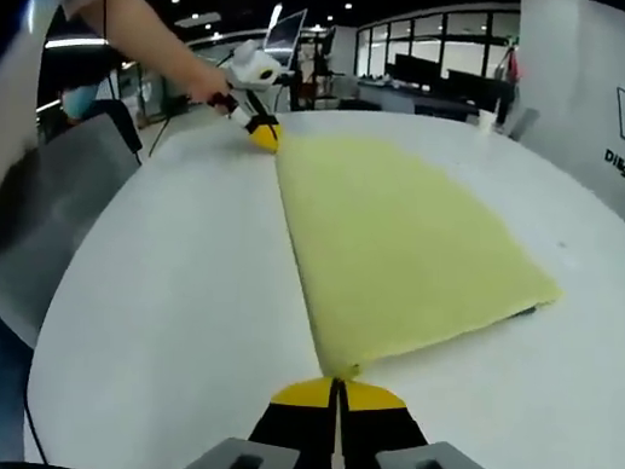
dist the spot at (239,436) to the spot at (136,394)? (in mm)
72 mm

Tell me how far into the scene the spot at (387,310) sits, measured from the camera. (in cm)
14.5 cm

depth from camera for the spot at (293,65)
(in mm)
708 mm

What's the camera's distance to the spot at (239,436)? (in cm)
9.1 cm

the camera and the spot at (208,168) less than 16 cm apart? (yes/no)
No

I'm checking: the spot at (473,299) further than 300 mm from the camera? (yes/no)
No

